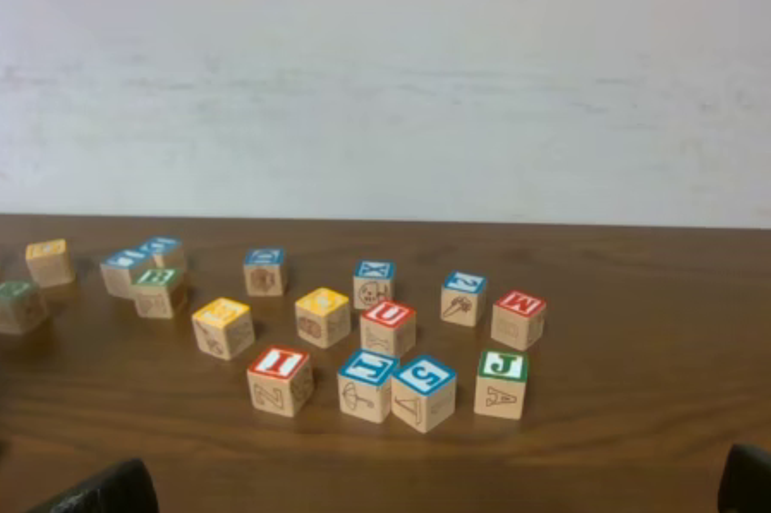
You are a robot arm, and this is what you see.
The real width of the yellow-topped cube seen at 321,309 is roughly 3.7 cm.
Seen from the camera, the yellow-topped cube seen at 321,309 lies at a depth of 39.9 cm.
